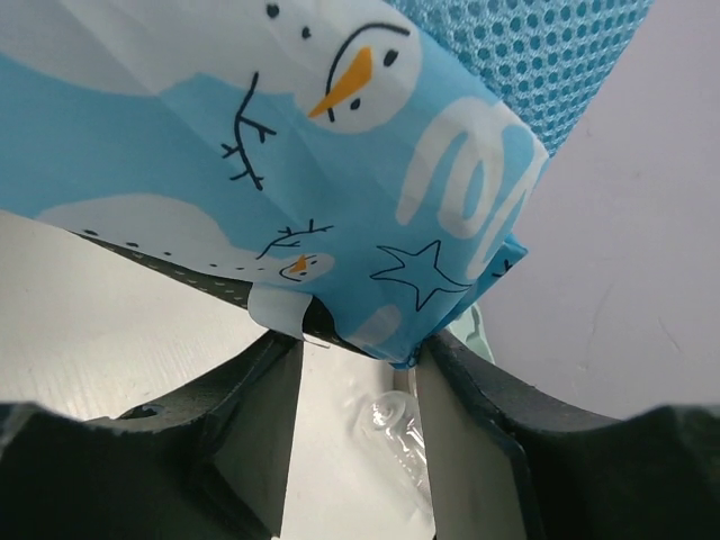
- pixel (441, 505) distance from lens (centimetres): 10.7
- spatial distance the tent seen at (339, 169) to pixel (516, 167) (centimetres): 3.5
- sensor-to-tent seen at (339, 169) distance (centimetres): 8.3
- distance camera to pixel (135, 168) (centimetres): 7.7
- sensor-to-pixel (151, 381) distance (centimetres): 29.9
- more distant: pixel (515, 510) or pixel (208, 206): pixel (208, 206)
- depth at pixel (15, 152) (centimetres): 7.2
